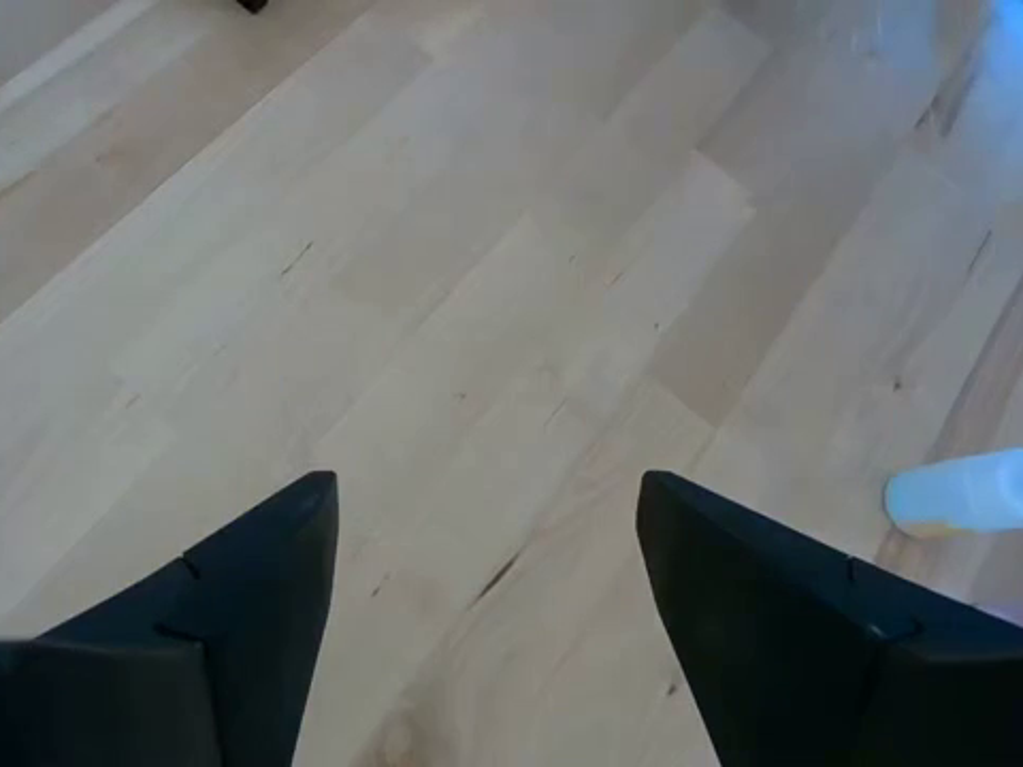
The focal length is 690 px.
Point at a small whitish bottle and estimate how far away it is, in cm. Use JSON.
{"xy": [996, 491], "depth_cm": 28.0}
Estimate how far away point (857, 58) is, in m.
0.417
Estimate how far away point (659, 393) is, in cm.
33.4
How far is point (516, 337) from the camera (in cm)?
33.3
